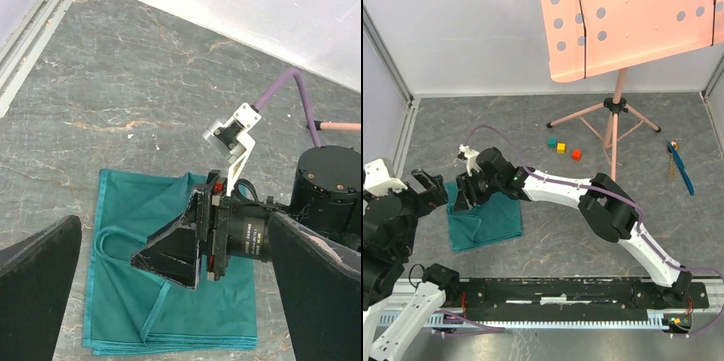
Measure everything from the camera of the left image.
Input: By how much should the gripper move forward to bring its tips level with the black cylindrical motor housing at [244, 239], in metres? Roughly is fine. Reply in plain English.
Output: Counting only the direction the gripper points, the black cylindrical motor housing at [244, 239] is ahead of the jaw tips by 0.07 m.
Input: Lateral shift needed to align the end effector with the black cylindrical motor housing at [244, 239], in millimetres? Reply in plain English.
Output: The lateral shift required before the jaws line up with the black cylindrical motor housing at [244, 239] is 66 mm to the right.
